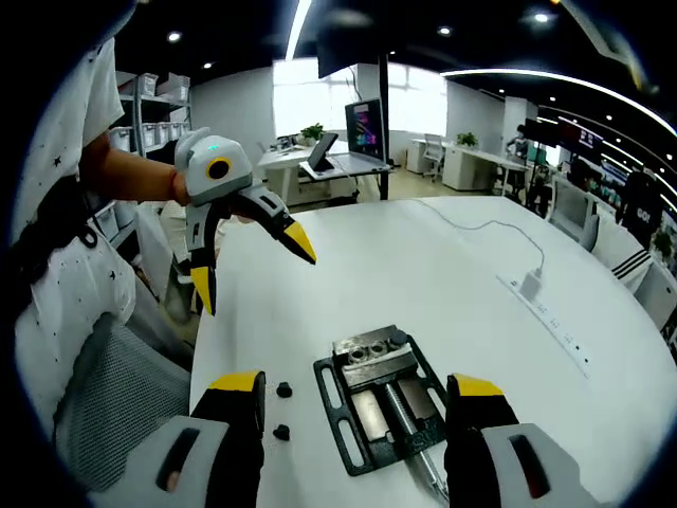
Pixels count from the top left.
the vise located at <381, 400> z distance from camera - 7.8 inches
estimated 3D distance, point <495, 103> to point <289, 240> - 252.1 inches
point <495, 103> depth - 137.7 inches
